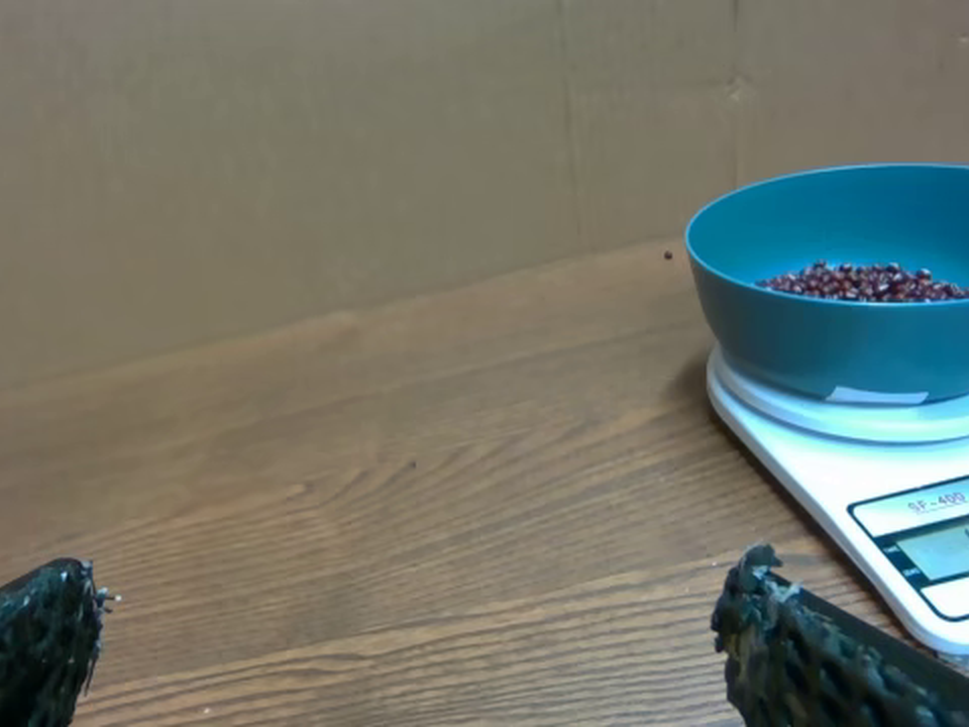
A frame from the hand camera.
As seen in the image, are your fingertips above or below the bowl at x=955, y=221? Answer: Below.
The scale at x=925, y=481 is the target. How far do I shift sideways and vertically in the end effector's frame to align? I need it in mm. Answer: 215 millimetres to the right / 92 millimetres down.
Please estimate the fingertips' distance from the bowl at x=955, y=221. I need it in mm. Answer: 395 millimetres.
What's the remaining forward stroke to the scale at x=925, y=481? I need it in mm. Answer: 154 millimetres.
